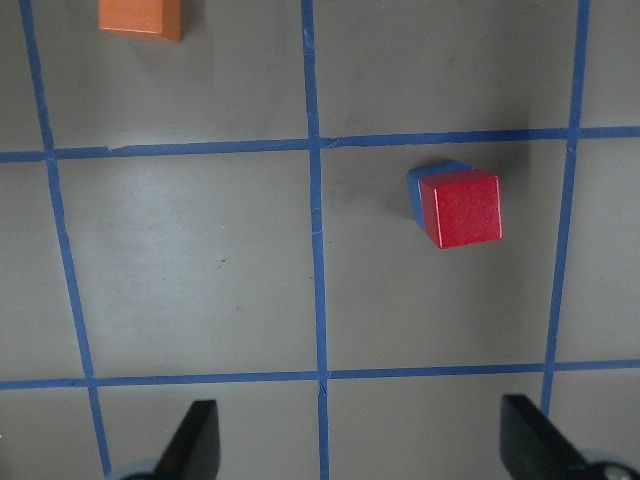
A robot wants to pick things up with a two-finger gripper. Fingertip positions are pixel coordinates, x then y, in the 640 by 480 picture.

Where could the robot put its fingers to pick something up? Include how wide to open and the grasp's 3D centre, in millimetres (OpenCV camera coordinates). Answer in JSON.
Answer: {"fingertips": [[418, 238], [496, 171]], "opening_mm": 81, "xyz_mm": [106, -25, 375]}

